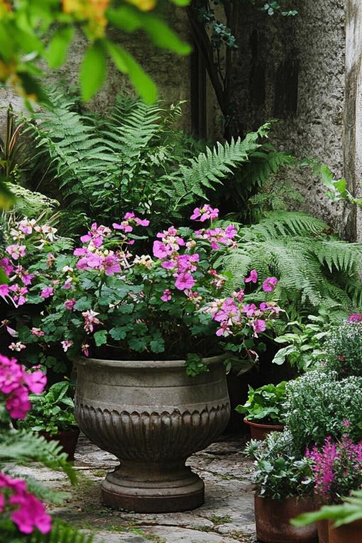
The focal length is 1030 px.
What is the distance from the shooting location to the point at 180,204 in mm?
6557

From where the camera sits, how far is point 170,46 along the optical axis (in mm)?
1394

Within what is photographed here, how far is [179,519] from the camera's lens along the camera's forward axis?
189 inches

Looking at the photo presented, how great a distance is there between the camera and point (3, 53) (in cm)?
170

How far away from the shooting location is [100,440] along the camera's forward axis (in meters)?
4.92

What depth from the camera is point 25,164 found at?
7.03 metres

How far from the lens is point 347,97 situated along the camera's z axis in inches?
244

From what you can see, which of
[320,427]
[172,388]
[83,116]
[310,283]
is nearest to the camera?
[320,427]

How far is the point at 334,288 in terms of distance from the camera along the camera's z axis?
5.88m

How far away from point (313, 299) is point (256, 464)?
60.9 inches

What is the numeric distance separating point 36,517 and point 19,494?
8 cm

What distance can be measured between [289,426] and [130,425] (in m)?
0.88

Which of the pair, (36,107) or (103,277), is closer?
(103,277)

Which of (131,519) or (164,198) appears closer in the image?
(131,519)

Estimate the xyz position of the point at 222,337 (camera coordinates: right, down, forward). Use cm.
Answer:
(20, 32, 504)

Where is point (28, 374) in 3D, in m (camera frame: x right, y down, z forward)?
(-0.39, 0.26, 2.64)

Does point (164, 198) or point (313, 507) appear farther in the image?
point (164, 198)

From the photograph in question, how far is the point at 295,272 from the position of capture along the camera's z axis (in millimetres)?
5786

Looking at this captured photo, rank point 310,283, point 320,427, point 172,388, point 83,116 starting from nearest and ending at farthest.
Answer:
point 320,427
point 172,388
point 310,283
point 83,116

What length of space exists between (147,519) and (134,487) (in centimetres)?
21

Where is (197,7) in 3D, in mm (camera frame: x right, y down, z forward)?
(108, -1779, 7052)

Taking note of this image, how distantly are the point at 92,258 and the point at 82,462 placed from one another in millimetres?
1582

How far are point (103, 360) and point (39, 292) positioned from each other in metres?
1.34
